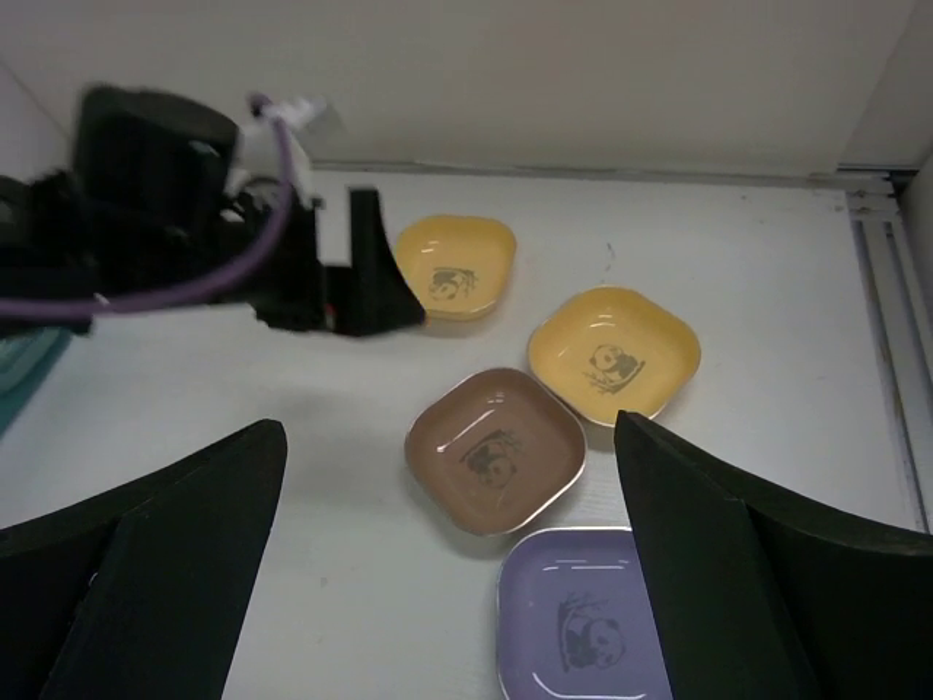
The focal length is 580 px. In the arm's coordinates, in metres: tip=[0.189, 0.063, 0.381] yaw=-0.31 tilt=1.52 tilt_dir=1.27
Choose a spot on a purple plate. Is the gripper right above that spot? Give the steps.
Purple plate: at (578, 638)
Where the gripper would land: (532, 658)
Error right in the picture ≈ 0.036 m
Error up in the picture ≈ 0.013 m
Picture right, in the arm's axes = (cos(yaw), sin(yaw)) = (cos(-0.31), sin(-0.31)) = (0.952, -0.305)
Picture up, in the arm's axes = (-sin(yaw), cos(yaw)) = (0.305, 0.952)
Move = error right * picture right + error up * picture up = 0.036 * (0.952, -0.305) + 0.013 * (0.305, 0.952) = (0.038, 0.001) m
New position = tip + move = (0.189, 0.063) + (0.038, 0.001) = (0.227, 0.064) m
Distance to move = sqrt(0.038^2 + 0.001^2) = 0.038 m
Lined up (within 0.02 m)? 0.038 >= 0.02, so no
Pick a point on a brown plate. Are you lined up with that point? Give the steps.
Brown plate: at (497, 448)
Where the gripper would land: (532, 658)
Error right in the picture ≈ -0.021 m
Error up in the picture ≈ 0.176 m
Picture right, in the arm's axes = (cos(yaw), sin(yaw)) = (cos(-0.31), sin(-0.31)) = (0.952, -0.305)
Picture up, in the arm's axes = (-sin(yaw), cos(yaw)) = (0.305, 0.952)
Move = error right * picture right + error up * picture up = -0.021 * (0.952, -0.305) + 0.176 * (0.305, 0.952) = (0.034, 0.174) m
New position = tip + move = (0.189, 0.063) + (0.034, 0.174) = (0.223, 0.237) m
Distance to move = sqrt(0.034^2 + 0.174^2) = 0.177 m
Lined up (within 0.02 m)? 0.177 >= 0.02, so no
